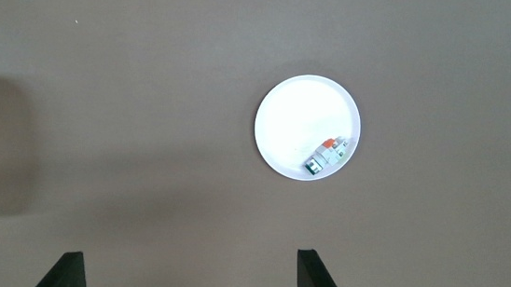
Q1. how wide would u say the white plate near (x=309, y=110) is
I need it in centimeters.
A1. Around 18.5 centimetres across.

